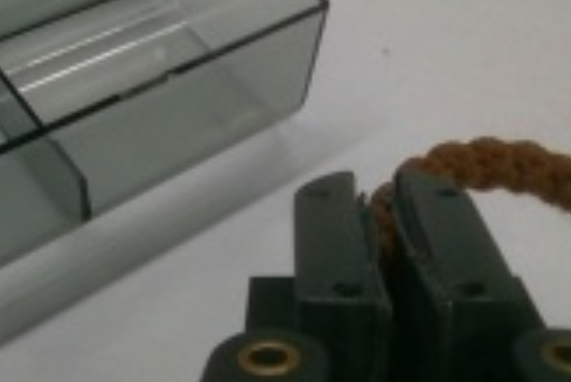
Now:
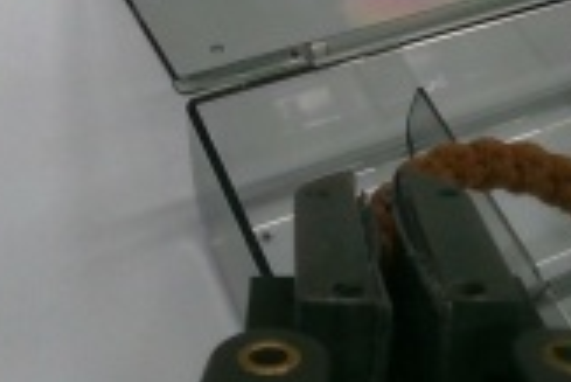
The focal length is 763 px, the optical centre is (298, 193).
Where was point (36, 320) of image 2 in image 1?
out of view
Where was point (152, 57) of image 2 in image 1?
out of view
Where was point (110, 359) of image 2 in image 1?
out of view
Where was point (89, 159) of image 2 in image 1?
out of view
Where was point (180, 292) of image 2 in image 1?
out of view
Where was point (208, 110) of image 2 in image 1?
out of view
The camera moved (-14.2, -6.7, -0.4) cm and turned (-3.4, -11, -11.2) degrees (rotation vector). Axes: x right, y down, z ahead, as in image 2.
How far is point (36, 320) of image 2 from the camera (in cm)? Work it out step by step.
Same point in image 1: out of view, so can't triangulate
Depth by eye ≈ 17.9 cm
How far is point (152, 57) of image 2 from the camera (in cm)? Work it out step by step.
Same point in image 1: out of view, so can't triangulate
Depth by eye ≈ 22.3 cm
